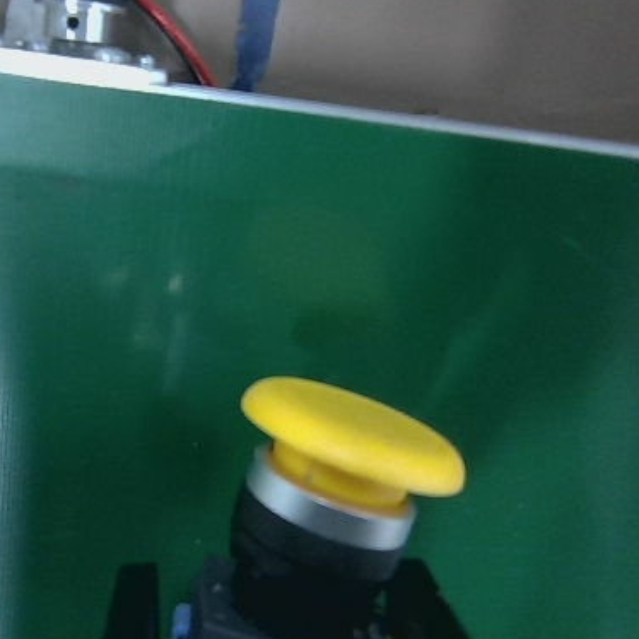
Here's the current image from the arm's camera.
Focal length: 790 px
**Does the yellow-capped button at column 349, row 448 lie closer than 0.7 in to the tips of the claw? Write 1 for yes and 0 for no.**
0

